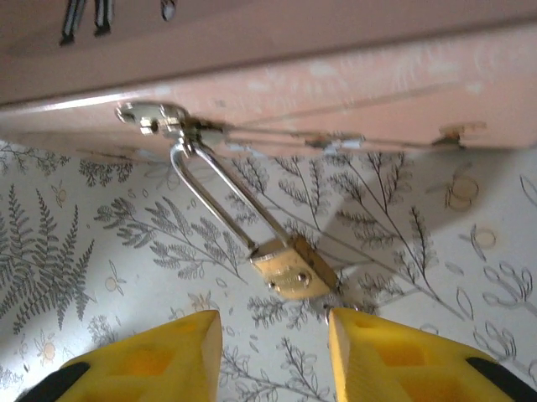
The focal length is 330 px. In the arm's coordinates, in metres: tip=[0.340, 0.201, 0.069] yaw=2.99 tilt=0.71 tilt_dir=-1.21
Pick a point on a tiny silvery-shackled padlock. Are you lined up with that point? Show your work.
Tiny silvery-shackled padlock: pixel (289, 265)
Where the gripper would land if lowered vertically: (314, 304)
Offset right in the image ≈ -0.005 m
Offset up in the image ≈ 0.015 m
Image right, in the arm's axes = (cos(yaw), sin(yaw)) = (cos(2.99), sin(2.99)) = (-0.989, 0.151)
Image up, in the arm's axes = (-sin(yaw), cos(yaw)) = (-0.151, -0.989)
Move = offset right × image right + offset up × image up = -0.005 × (-0.989, 0.151) + 0.015 × (-0.151, -0.989) = (0.003, -0.016) m
New position = tip + move = (0.340, 0.201) + (0.003, -0.016) = (0.343, 0.185) m
Length of the move = √(0.003² + (-0.016)²) = 0.016 m
Lined up (within 0.02 m)? 0.016 < 0.02, so yes
